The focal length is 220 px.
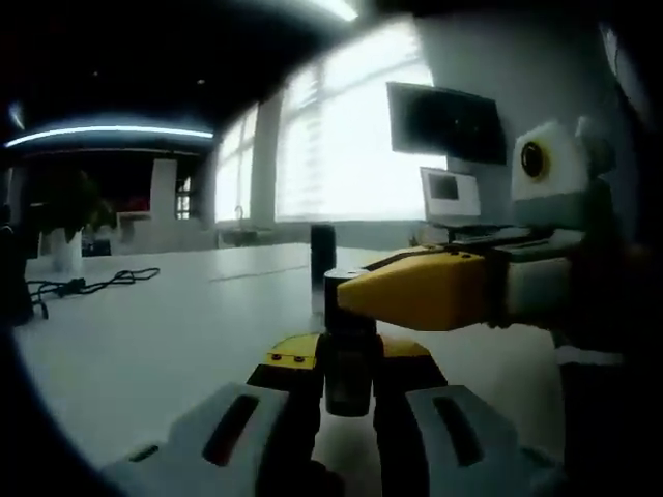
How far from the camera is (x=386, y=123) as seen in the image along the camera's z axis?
4.596 feet

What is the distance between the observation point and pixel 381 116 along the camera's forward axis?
1.421m

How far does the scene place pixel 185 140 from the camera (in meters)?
3.523

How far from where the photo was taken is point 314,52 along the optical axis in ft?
6.156

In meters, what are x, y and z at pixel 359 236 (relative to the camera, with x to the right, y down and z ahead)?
(0.158, -0.010, 1.579)

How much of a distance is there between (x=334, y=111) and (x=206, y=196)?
354.9cm

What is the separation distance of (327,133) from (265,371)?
6.456ft

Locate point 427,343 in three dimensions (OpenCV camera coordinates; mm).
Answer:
(94, 111, 199)

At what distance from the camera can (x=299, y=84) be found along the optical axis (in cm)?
204.4

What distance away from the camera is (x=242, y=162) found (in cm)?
288.3

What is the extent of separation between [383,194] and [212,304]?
1330mm

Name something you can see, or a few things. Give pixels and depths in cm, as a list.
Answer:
- dark cylindrical cosmetic bottle [348,352]: 9.2 cm

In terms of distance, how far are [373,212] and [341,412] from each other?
1469 millimetres

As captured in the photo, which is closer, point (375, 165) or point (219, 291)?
point (219, 291)

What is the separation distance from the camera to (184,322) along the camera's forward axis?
217 mm

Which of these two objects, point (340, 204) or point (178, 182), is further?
point (178, 182)

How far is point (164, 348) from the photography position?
15.0 cm
